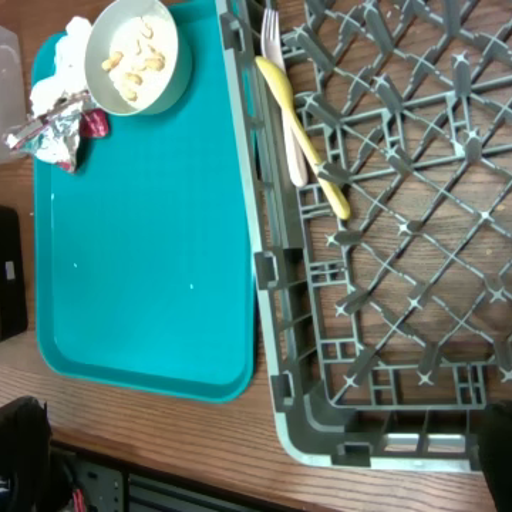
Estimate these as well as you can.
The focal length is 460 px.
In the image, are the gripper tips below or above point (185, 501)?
above
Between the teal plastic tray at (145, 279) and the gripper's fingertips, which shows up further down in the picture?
the gripper's fingertips
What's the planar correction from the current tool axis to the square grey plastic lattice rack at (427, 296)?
right: 0.138 meters and down: 0.124 meters
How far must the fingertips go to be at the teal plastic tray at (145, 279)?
0.447 meters
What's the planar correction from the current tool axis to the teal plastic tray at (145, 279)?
left: 0.135 meters and down: 0.172 meters
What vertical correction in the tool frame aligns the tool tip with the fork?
up: 0.065 meters
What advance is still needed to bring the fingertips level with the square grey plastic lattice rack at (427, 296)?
0.271 meters
